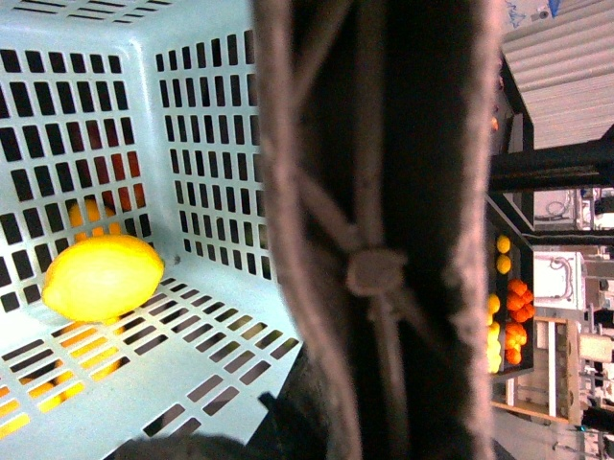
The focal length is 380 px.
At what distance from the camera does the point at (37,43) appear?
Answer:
Approximately 9.6 inches
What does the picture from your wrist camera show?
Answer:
A dark gripper part fills the middle of the view over a white slotted crate holding a yellow fruit, with more yellow and orange fruit in the background on the right.
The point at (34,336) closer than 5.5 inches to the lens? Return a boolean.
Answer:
False
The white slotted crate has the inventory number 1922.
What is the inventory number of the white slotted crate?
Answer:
1922
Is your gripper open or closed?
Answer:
I can't tell from this view.
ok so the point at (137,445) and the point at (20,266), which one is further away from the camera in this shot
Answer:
The point at (20,266)
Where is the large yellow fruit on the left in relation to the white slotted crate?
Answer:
The yellow fruit is inside the white slotted crate.
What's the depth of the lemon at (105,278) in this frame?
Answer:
Approximately 10.3 inches
